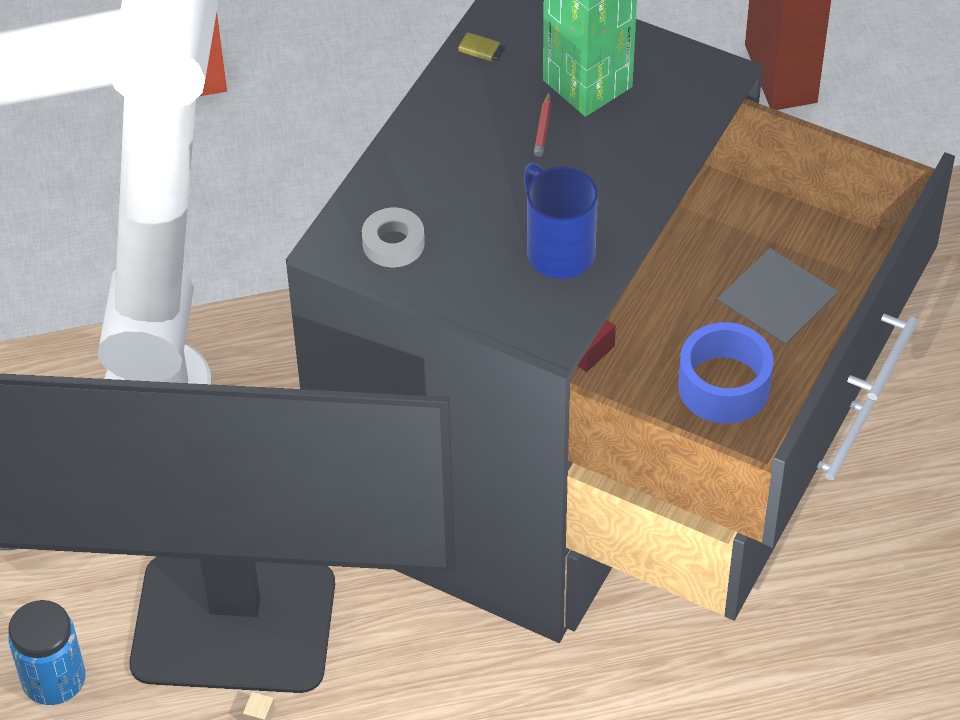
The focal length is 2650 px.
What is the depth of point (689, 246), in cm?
289.8
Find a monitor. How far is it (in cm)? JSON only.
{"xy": [228, 508], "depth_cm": 281.2}
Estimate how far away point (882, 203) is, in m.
2.87
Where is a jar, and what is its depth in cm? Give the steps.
Position in the image: (46, 652)
Edge pixels: (14, 661), (78, 644)
Apparent span = √((78 − 14)² + (661 − 644)²) = 66 px
True span ≈ 7.1 cm
Depth = focal length × true span / apparent span = 2650 × 7.1 / 66 = 285.1 cm
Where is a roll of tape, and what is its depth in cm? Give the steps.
Position in the image: (394, 250)
Edge pixels: (362, 237), (423, 237)
Apparent span = 423 − 362 = 61 px
True span ≈ 6.2 cm
Depth = focal length × true span / apparent span = 2650 × 6.2 / 61 = 269.3 cm
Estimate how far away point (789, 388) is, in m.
2.78
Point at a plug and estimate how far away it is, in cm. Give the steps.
Position in the image: (481, 47)
Edge pixels: (461, 41), (501, 53)
Apparent span = √((501 − 461)² + (53 − 41)²) = 42 px
True span ≈ 4.6 cm
Depth = focal length × true span / apparent span = 2650 × 4.6 / 42 = 290.2 cm
